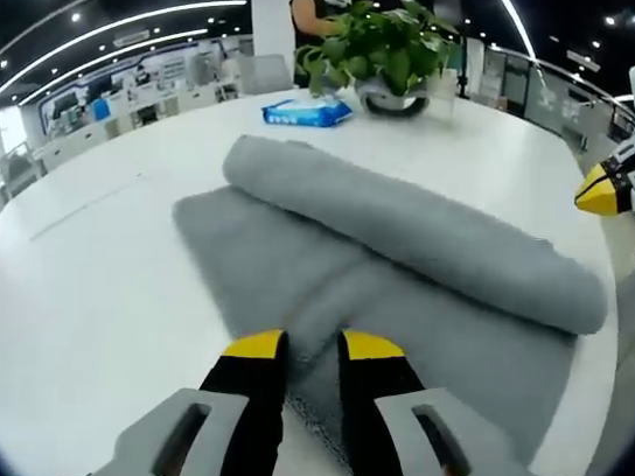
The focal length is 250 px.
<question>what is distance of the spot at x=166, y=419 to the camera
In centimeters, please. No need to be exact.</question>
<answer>5cm from the camera.</answer>
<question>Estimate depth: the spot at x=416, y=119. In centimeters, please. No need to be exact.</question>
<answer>Its depth is about 55cm.</answer>
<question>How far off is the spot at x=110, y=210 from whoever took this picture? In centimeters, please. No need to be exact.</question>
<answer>Approximately 24cm.</answer>
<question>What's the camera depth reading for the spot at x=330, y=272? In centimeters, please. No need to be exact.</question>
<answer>The depth is 15cm.</answer>
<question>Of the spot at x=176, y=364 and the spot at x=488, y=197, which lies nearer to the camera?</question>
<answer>The spot at x=176, y=364, it seems.</answer>
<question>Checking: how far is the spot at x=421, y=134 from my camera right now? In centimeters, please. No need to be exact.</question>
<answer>44cm, roughly.</answer>
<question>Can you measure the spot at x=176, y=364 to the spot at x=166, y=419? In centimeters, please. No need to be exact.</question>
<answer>The distance is about 8cm.</answer>
